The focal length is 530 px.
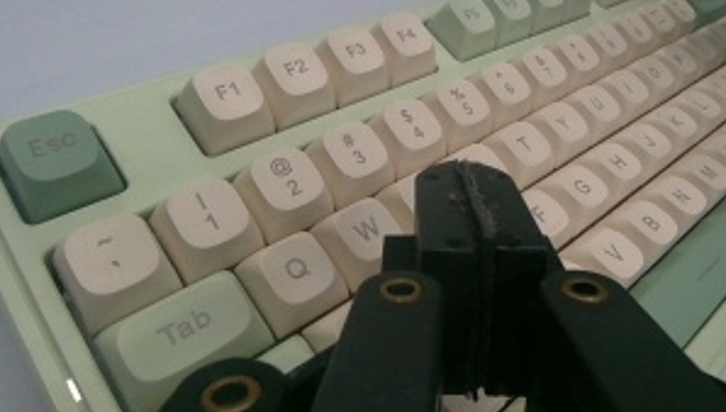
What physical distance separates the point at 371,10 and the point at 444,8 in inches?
2.54

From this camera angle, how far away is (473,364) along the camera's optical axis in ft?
0.260

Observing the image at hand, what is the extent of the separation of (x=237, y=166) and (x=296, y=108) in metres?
0.021

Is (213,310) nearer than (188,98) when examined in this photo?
Yes

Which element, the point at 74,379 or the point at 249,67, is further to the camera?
the point at 249,67

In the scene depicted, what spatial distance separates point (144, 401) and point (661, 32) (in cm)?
20.9

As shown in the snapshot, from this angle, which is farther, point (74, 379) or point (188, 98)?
point (188, 98)

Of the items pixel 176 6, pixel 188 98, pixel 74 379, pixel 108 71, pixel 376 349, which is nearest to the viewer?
pixel 376 349

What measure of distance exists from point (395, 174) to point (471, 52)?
5.9 cm

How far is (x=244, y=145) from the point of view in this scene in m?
0.130

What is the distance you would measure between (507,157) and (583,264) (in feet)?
0.116

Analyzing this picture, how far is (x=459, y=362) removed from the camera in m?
0.079

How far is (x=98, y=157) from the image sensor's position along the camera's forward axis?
0.111m

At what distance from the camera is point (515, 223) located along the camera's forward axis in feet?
0.269

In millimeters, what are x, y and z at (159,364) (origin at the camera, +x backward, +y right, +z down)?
(-94, -35, 27)

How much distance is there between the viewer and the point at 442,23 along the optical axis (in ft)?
0.548

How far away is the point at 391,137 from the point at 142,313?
6.9 centimetres

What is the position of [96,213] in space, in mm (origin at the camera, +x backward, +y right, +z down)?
(-112, -54, 1)

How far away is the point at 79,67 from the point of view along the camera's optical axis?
0.572 feet

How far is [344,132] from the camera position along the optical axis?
129 millimetres

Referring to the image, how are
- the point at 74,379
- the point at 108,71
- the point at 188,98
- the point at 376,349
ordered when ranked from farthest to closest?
the point at 108,71 → the point at 188,98 → the point at 74,379 → the point at 376,349

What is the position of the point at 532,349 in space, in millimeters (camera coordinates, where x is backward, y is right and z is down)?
(-76, 25, 21)

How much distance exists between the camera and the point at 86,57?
0.177 meters
